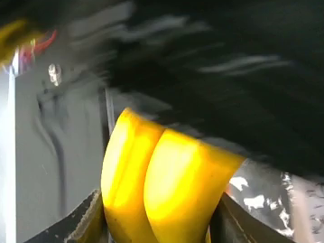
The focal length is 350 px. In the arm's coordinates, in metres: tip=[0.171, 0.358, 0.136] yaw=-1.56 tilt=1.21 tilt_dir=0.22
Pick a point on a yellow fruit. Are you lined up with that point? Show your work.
Yellow fruit: at (143, 164)
Spot straight below the gripper: (159, 196)
Offset right in the picture ≈ 0.013 m (measured parallel to the ground, though from here the point appears left of the landing spot)
Offset up in the picture ≈ 0.005 m
Picture right, in the arm's axes = (cos(yaw), sin(yaw)) = (cos(-1.56), sin(-1.56)) = (0.011, -1.000)
Picture up, in the arm's axes = (-sin(yaw), cos(yaw)) = (1.000, 0.011)
Move = offset right × picture right + offset up × picture up = 0.013 × (0.011, -1.000) + 0.005 × (1.000, 0.011) = (0.005, -0.013) m
Goal = tip + move = (0.171, 0.358) + (0.005, -0.013) = (0.176, 0.345) m
Length of the move = √(0.005² + (-0.013)²) = 0.014 m
Lined up (within 0.02 m)? 0.014 < 0.02, so yes
